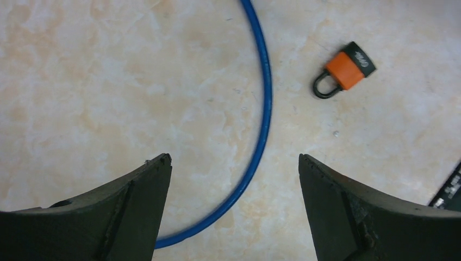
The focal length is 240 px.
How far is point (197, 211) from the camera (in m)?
0.349
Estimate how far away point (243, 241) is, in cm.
35.3
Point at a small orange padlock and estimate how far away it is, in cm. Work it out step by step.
Position in the image: (351, 66)
Opposite edges: (329, 61), (351, 87)
Apparent span = sqrt((351 - 329)**2 + (87 - 61)**2) = 34 px
True span ~ 4.1 cm
Distance from the camera = focal length * true span / apparent span = 240 * 4.1 / 34 = 28.9 cm
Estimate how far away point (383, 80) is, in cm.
30.1
